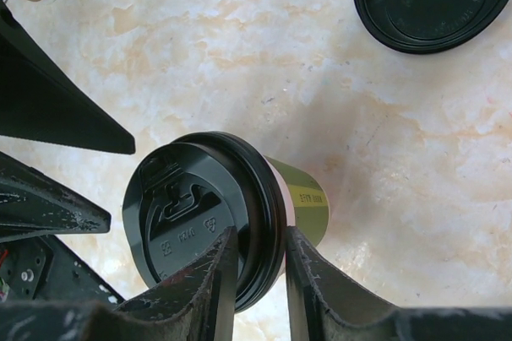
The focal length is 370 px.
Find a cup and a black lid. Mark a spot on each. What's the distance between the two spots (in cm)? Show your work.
Cup: at (207, 187), depth ≈ 16.2 cm
Black lid: at (424, 14), depth ≈ 22.9 cm
Difference across the image ≈ 16.5 cm
Depth difference = 22.9 − 16.2 = 6.7 cm
Distance = √(difference across the image² + depth difference²) = √(16.5² + 6.7²) = 17.8 cm
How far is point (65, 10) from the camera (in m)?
0.403
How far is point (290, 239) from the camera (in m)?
0.128
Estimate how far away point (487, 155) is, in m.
0.222
